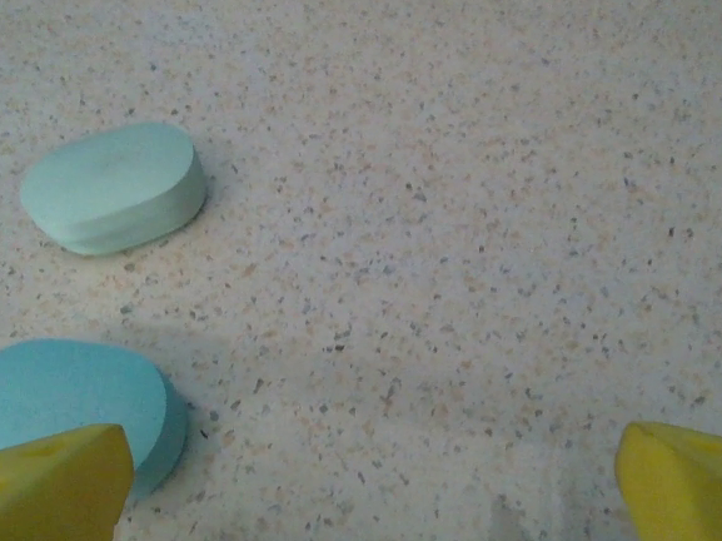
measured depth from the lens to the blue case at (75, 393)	0.124 metres
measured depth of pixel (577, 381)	0.150 metres
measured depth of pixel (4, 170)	0.202 metres
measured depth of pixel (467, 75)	0.229 metres
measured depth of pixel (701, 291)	0.166 metres
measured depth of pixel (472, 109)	0.216 metres
